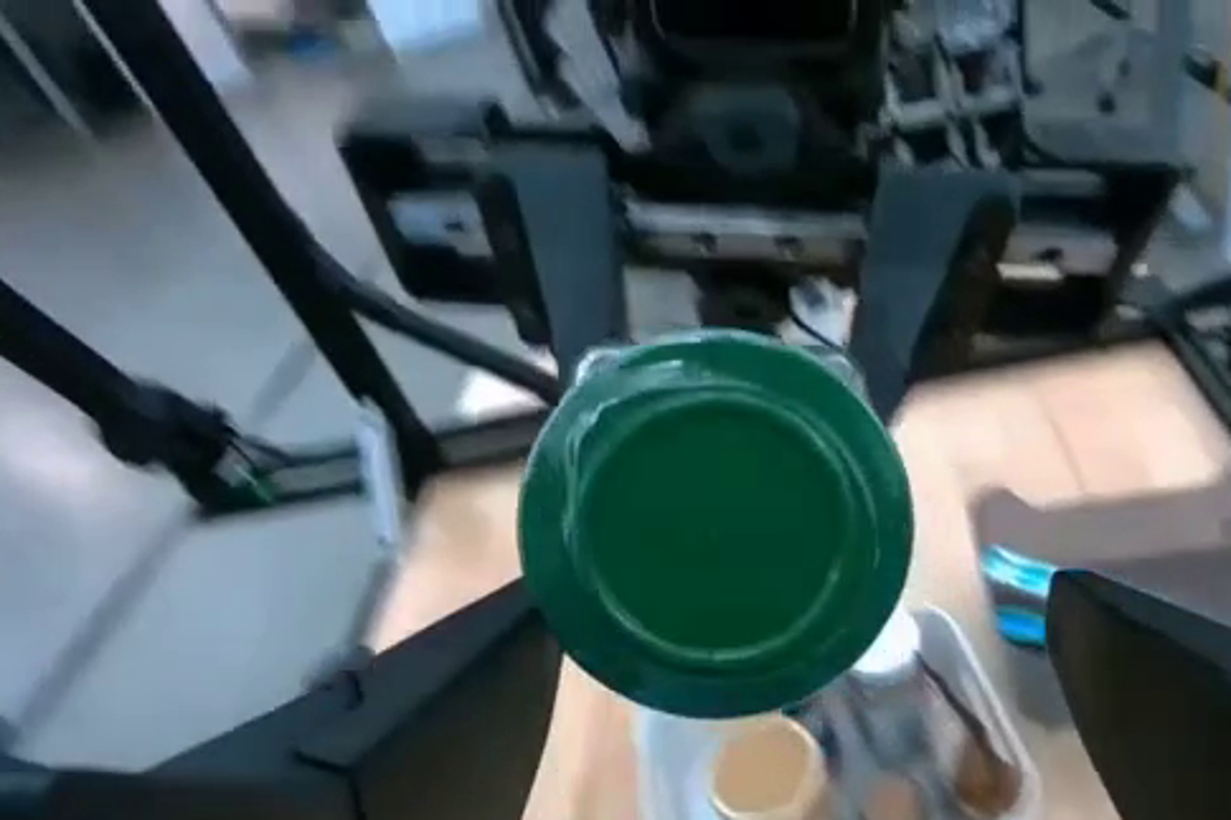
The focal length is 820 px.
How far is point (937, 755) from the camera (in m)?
0.476
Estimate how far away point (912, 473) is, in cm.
69.8
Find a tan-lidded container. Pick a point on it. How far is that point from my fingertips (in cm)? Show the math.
Where the fingertips would meet: pixel (803, 602), depth ≈ 10.9 cm
Tan-lidded container: pixel (767, 773), depth ≈ 40.4 cm
Forward = object depth - fingertip depth = 40.4 - 10.9 = 29.5 cm
Right of the fingertips ≈ 1.1 cm
Down from the fingertips ≈ 13.4 cm
Straight-line distance = sqrt(forward^2 + right^2 + down^2) = sqrt(29.5^2 + 1.1^2 + 13.4^2) = 32.4 cm
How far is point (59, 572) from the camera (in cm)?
244.7
